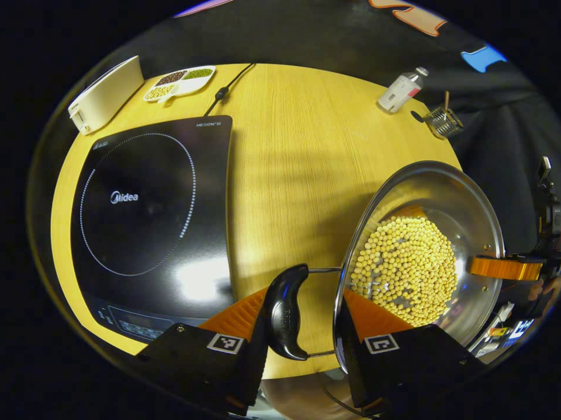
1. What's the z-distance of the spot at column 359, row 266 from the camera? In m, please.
The camera sees the spot at column 359, row 266 at a depth of 0.179 meters.
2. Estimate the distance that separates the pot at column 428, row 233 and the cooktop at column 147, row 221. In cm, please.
The distance from the pot at column 428, row 233 to the cooktop at column 147, row 221 is 35.8 centimeters.
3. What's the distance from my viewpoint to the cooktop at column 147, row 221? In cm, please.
The range from the camera to the cooktop at column 147, row 221 is 18.3 centimeters.
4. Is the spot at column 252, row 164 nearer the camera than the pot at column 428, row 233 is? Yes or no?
No
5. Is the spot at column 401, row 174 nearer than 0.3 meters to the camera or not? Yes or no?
Yes
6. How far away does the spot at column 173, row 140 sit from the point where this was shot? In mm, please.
From where the picture was taken, the spot at column 173, row 140 is about 216 millimeters away.
